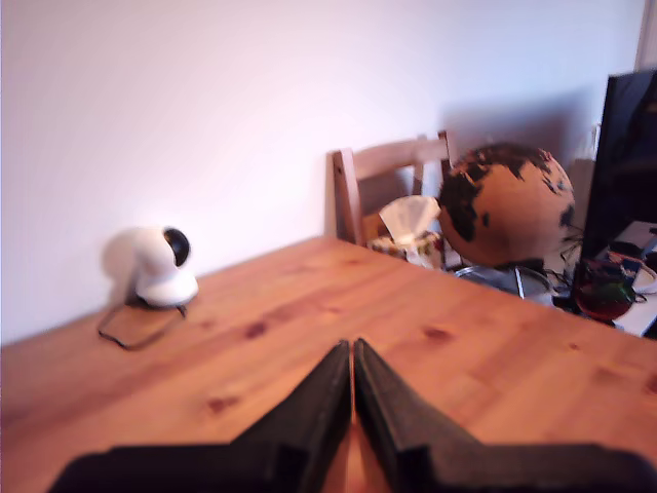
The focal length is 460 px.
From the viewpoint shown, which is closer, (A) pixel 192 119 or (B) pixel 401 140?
(A) pixel 192 119

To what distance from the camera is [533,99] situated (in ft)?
4.69

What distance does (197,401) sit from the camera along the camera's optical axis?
49.2cm

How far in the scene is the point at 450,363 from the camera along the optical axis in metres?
0.53

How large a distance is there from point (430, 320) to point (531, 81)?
1.08 meters

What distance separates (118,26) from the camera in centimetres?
60.5

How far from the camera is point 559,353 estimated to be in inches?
21.34

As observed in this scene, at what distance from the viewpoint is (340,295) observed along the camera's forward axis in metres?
0.71

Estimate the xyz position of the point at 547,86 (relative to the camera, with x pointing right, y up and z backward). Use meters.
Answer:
(0.652, 0.534, -1.470)

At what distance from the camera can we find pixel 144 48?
0.63m

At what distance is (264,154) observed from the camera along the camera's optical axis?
2.685ft

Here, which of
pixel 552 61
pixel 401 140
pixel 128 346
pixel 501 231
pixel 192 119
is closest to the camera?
pixel 128 346

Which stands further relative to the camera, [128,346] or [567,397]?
[128,346]

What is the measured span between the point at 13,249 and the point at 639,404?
2.438ft

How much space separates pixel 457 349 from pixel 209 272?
0.46 metres

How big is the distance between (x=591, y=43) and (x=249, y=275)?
151.1 cm

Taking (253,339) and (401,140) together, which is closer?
(253,339)

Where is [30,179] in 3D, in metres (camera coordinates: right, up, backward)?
(-0.391, 0.097, -0.589)

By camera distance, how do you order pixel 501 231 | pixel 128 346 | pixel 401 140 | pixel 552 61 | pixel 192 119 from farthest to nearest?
1. pixel 552 61
2. pixel 401 140
3. pixel 501 231
4. pixel 192 119
5. pixel 128 346

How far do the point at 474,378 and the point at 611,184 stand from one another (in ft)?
2.95

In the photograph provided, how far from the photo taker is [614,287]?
3.549 ft

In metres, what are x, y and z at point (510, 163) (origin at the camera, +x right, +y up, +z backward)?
(0.313, 0.170, -0.856)

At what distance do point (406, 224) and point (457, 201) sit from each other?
11.5 cm
